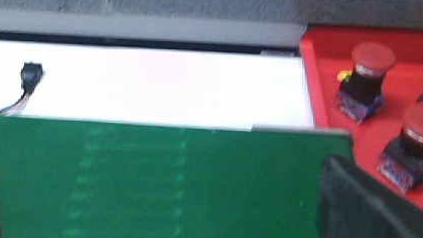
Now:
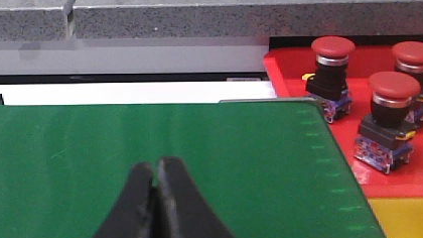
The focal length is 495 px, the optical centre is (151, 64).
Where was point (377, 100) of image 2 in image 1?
[408, 132]
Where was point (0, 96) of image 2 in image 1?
[39, 66]
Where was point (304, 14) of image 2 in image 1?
[349, 5]
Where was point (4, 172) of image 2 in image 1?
[52, 208]
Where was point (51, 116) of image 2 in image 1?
[92, 135]
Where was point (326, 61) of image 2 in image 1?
[364, 71]
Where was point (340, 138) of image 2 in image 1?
[366, 148]
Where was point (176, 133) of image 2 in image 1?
[209, 169]
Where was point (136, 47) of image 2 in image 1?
[171, 20]
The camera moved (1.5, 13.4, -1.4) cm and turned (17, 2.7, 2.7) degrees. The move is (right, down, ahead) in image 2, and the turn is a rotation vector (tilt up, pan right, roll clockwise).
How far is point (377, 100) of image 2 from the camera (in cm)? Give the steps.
Same point in image 1: (408, 132)
Lens distortion: small
Without the rotation = (408, 132) rotated by (-17, -2.7, -2.7) degrees = (406, 276)
Shift in y = 276 - 100 = 176 px
Pixels from centre = 276 - 64 = 212 px
Depth = (focal length * move down - pixels from centre * move ahead) / shift = (495 * 13.4 - 212 * (-1.4)) / 176 = (6633 - (-296.8)) / 176 = 6929.8 / 176 = 39.4 cm
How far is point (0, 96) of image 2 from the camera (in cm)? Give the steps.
Same point in image 1: (39, 66)
Lens distortion: small
Without the rotation = (39, 66) rotated by (-17, -2.7, -2.7) degrees = (12, 225)
Shift in y = 225 - 96 = 129 px
Pixels from centre = 225 - 64 = 161 px
Depth = (focal length * move down - pixels from centre * move ahead) / shift = (495 * 13.4 - 161 * (-1.4)) / 129 = (6633 - (-225.4)) / 129 = 6858.4 / 129 = 53.2 cm
